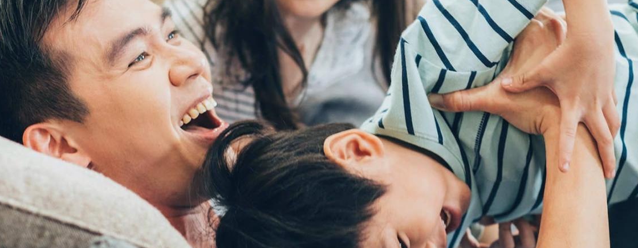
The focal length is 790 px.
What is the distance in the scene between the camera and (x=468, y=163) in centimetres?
102

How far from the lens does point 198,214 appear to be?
3.71ft

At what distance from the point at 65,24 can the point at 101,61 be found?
66 mm

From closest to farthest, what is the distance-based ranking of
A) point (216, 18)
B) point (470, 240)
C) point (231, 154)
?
point (231, 154), point (470, 240), point (216, 18)

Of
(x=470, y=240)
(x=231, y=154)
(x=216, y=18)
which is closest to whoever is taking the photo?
(x=231, y=154)

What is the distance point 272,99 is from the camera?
1.51 meters

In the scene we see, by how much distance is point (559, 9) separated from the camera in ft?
5.64

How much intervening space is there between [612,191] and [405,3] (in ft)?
2.16

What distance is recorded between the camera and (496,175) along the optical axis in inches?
40.4

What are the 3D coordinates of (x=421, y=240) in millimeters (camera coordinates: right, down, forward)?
(123, 140, 942)

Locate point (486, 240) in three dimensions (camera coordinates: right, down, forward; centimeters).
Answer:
(32, 22, 149)

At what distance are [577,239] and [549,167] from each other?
4.3 inches

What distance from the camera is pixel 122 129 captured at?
3.36ft

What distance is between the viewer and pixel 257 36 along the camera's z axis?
152 centimetres

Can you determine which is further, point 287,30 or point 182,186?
point 287,30

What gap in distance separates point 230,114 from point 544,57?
0.73 meters

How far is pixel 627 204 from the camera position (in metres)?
1.10

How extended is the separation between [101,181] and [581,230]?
0.52 meters

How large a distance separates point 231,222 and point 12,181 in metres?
0.30

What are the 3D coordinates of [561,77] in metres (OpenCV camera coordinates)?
(0.30, -0.06, 0.95)

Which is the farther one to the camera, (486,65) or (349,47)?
(349,47)

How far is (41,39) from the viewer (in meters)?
1.01
